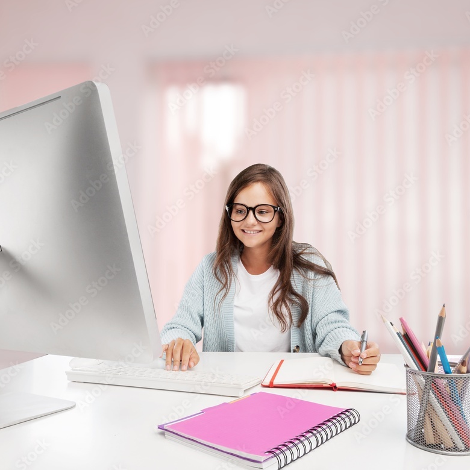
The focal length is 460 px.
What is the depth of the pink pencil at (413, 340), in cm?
66.3
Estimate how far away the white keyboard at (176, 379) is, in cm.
93.7
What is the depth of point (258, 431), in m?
0.66
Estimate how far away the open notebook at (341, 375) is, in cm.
94.9
